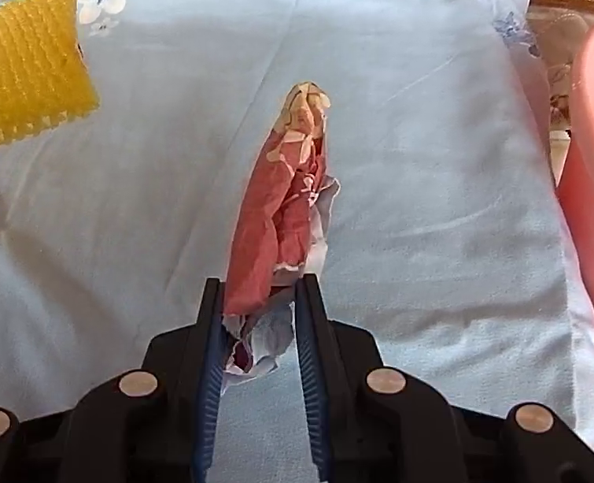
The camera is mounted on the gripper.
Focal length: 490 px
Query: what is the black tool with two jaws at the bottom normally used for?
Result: grabbing and holding things
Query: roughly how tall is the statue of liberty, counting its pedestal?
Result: about 93 metres
Query: Judging from the image, how far is the crumpled red wrapper at x=283, y=220 from the spot at pixel x=294, y=163 (millimeters)? No need to be exact. Return JSON.
Result: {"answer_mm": 17}
Query: Check if the crumpled red wrapper at x=283, y=220 is closer to camera than the spot at pixel x=175, y=79. Return JSON.
Result: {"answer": true}
Query: Tell me if the spot at pixel x=263, y=456 is beyond 330 millimetres from the camera. Return JSON.
Result: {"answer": false}
Query: Quick one: how much further out is the spot at pixel x=530, y=177 than the spot at pixel x=294, y=163 (millimeters)? No need to be exact. Return JSON.
Result: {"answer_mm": 48}
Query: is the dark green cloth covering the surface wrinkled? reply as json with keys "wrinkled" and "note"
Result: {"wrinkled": true, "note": "the cloth is light blue, not dark green"}
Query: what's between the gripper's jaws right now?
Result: there's a crumpled piece of red paper or wrapper with a tan end between the jaws.
